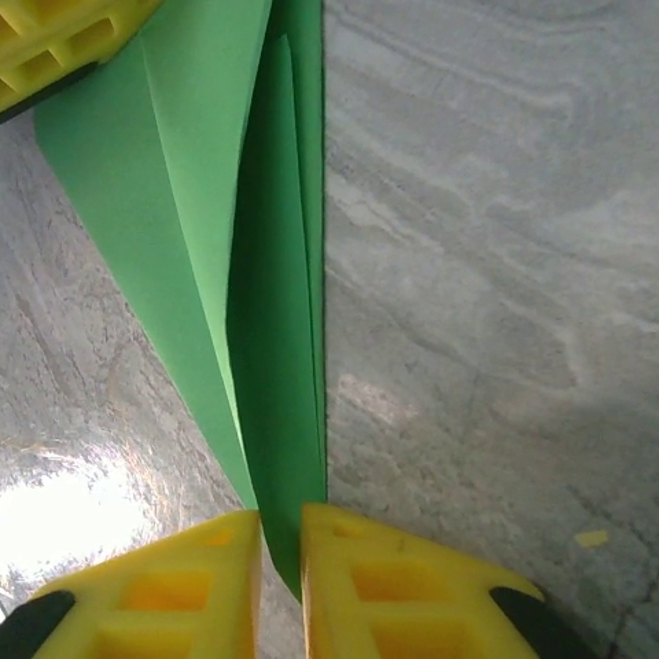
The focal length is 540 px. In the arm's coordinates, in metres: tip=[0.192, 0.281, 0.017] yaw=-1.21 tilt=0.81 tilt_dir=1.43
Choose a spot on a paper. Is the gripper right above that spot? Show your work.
Paper: at (183, 151)
Where the gripper would land: (290, 529)
Gap right in the image: about -0.023 m
Gap up in the image: about 0.070 m
Image right, in the arm's axes = (cos(yaw), sin(yaw)) = (cos(-1.21), sin(-1.21)) = (0.353, -0.936)
Image up, in the arm's axes = (-sin(yaw), cos(yaw)) = (0.936, 0.353)
Move = gap right * image right + gap up * image up = -0.023 * (0.353, -0.936) + 0.070 * (0.936, 0.353) = (0.057, 0.046) m
New position = tip + move = (0.192, 0.281) + (0.057, 0.046) = (0.249, 0.327) m
Distance to move = sqrt(0.057^2 + 0.046^2) = 0.073 m
Lined up (within 0.02 m)? 0.073 >= 0.02, so no
